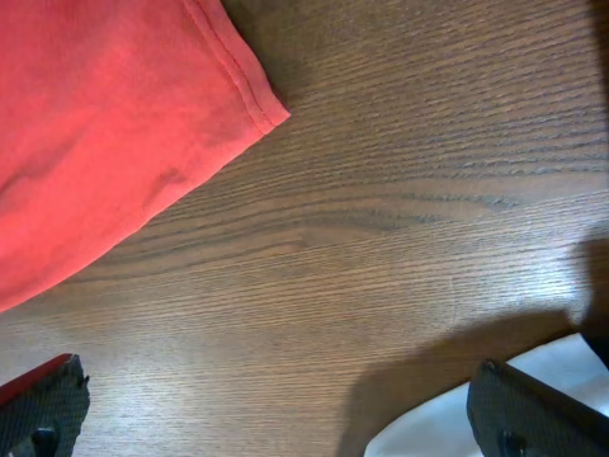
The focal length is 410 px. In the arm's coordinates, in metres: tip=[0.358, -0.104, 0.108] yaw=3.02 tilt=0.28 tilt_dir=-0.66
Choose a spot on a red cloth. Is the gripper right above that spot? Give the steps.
Red cloth: at (69, 107)
Spot straight below the gripper: (334, 233)
Offset right in the picture ~ -0.144 m
Offset up in the picture ~ 0.059 m
Picture right, in the arm's axes = (cos(yaw), sin(yaw)) = (cos(3.02), sin(3.02)) = (-0.993, 0.121)
Picture up, in the arm's axes = (-sin(yaw), cos(yaw)) = (-0.121, -0.993)
Move = offset right * picture right + offset up * picture up = -0.144 * (-0.993, 0.121) + 0.059 * (-0.121, -0.993) = (0.136, -0.076) m
Goal = tip + move = (0.358, -0.104) + (0.136, -0.076) = (0.494, -0.180) m
Distance to move = sqrt(0.136**2 + (-0.076)**2) = 0.156 m
Lined up (within 0.02 m)? 0.156 >= 0.02, so no
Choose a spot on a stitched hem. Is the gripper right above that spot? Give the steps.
Stitched hem: at (269, 113)
Spot straight below the gripper: (334, 233)
Offset right in the picture ~ -0.033 m
Offset up in the picture ~ 0.056 m
Picture right, in the arm's axes = (cos(yaw), sin(yaw)) = (cos(3.02), sin(3.02)) = (-0.993, 0.121)
Picture up, in the arm's axes = (-sin(yaw), cos(yaw)) = (-0.121, -0.993)
Move = offset right * picture right + offset up * picture up = -0.033 * (-0.993, 0.121) + 0.056 * (-0.121, -0.993) = (0.026, -0.060) m
Goal = tip + move = (0.358, -0.104) + (0.026, -0.060) = (0.384, -0.164) m
Distance to move = sqrt(0.026**2 + (-0.060)**2) = 0.065 m
Lined up (within 0.02 m)? 0.065 >= 0.02, so no
